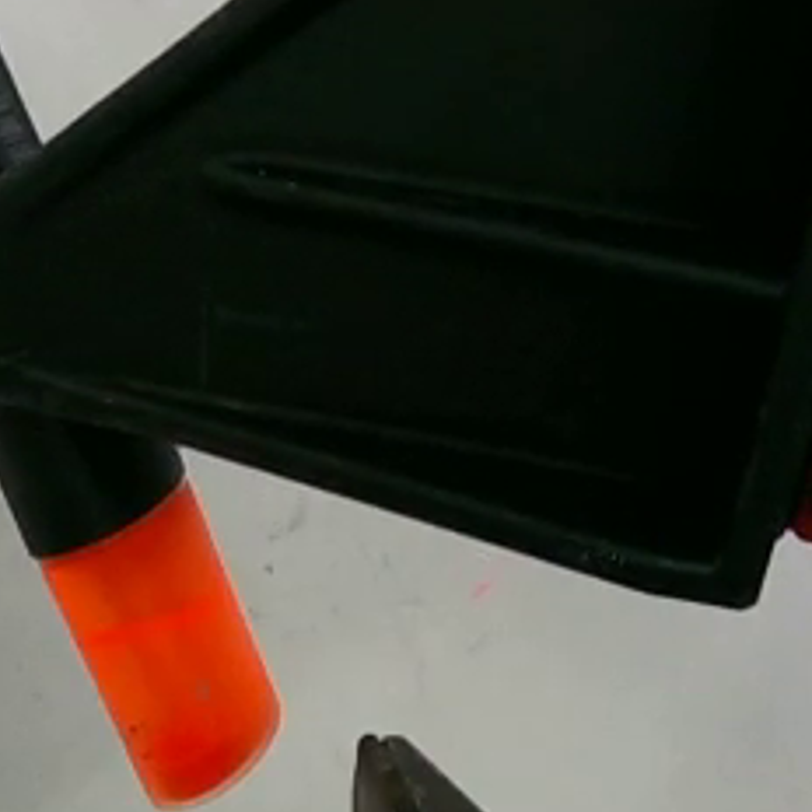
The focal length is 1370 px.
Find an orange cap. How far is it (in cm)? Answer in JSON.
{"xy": [152, 610], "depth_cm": 14.3}
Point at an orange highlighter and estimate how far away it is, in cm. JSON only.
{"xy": [106, 505], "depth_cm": 13.9}
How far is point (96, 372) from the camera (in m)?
0.124
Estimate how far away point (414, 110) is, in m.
0.110
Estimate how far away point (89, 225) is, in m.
0.120
